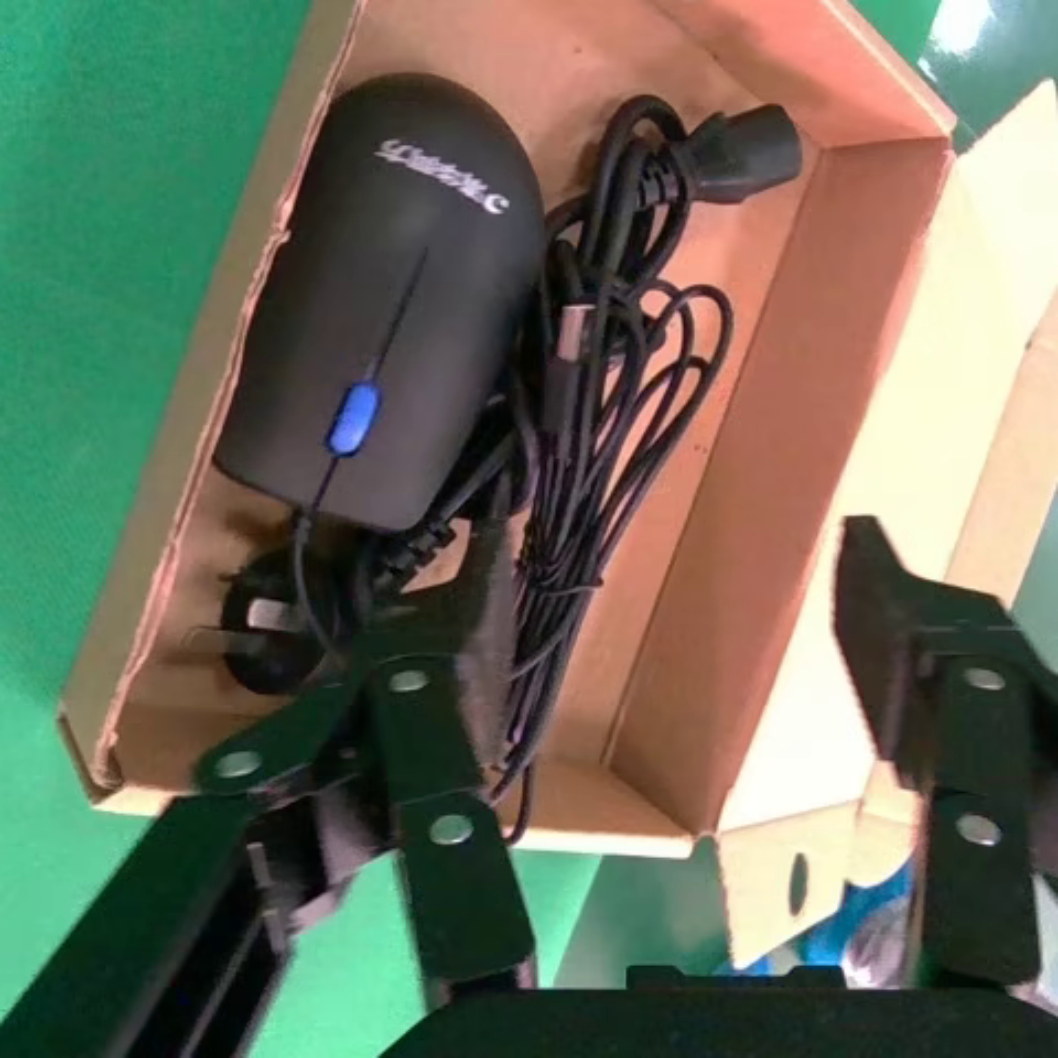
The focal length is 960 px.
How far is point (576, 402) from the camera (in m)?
0.26
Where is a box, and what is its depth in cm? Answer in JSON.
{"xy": [704, 739], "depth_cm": 32.7}
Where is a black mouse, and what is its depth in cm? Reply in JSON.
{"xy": [406, 265], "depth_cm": 21.7}
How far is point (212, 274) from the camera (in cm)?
21.8
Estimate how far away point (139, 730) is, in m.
0.22
